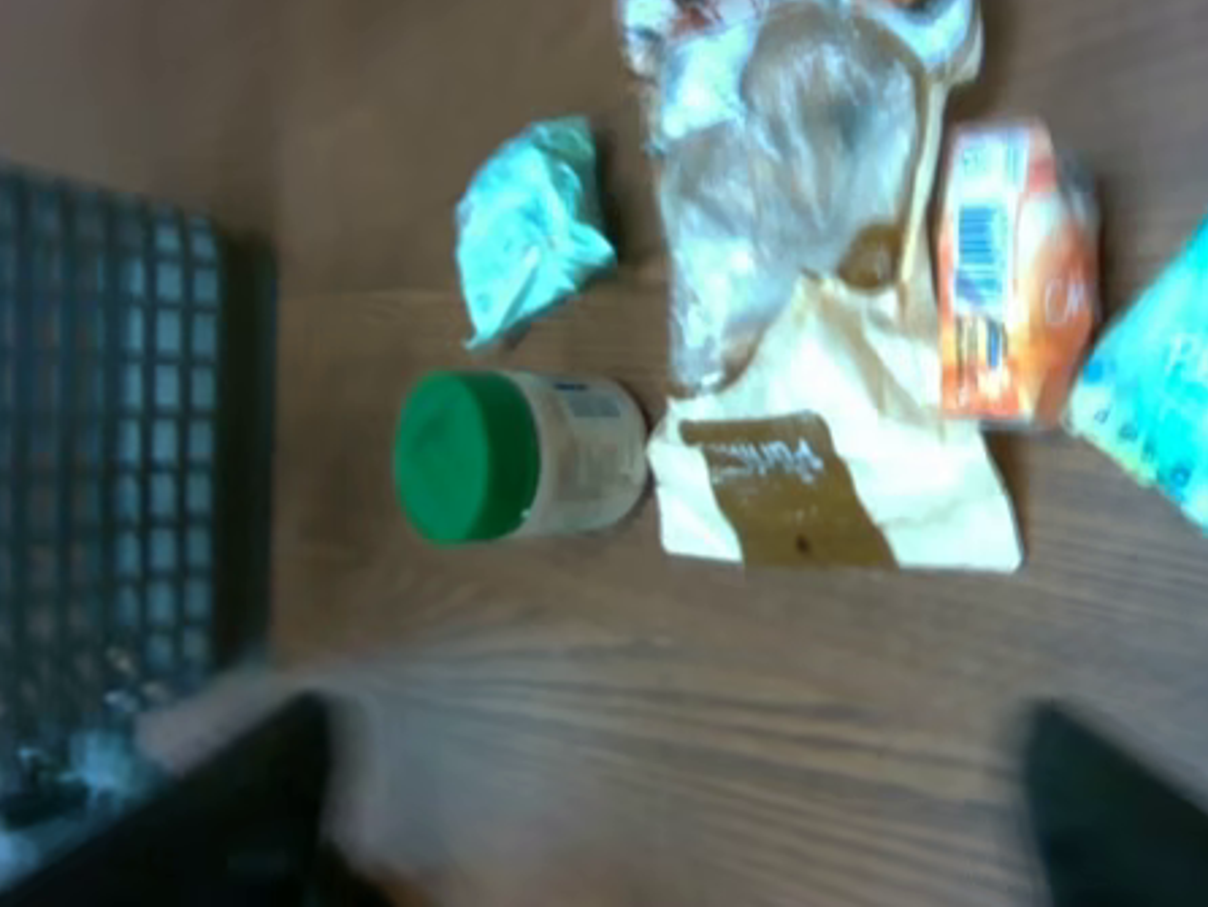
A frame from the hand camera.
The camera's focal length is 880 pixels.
Operator: Would the lens need a longer focus distance for the green packet at pixel x=532, y=242 than for the orange packet at pixel x=1014, y=239?
Robot: Yes
Operator: If the green packet at pixel x=532, y=242 were moved halfway toward the orange packet at pixel x=1014, y=239, would it then be right of the orange packet at pixel x=1014, y=239 in the camera's view?
Robot: No
Operator: If the green packet at pixel x=532, y=242 and the orange packet at pixel x=1014, y=239 were both pushed rightward across the camera's view, which of the orange packet at pixel x=1014, y=239 or the green packet at pixel x=532, y=242 would be in the lead?
Robot: The orange packet
Operator: If the orange packet at pixel x=1014, y=239 and the green packet at pixel x=532, y=242 were towed in a line straight toward the camera, would the orange packet at pixel x=1014, y=239 be in front?
Robot: Yes
